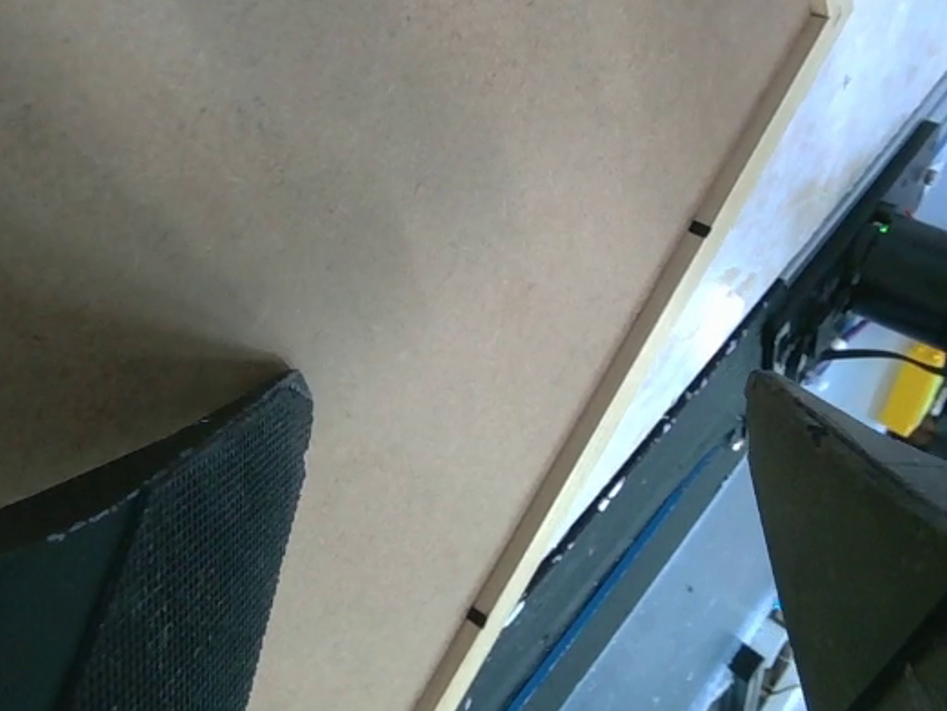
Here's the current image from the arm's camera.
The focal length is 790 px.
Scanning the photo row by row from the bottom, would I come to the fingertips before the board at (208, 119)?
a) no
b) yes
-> b
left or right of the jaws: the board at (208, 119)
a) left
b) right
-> a
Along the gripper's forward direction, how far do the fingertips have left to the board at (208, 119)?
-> 1.4 centimeters.
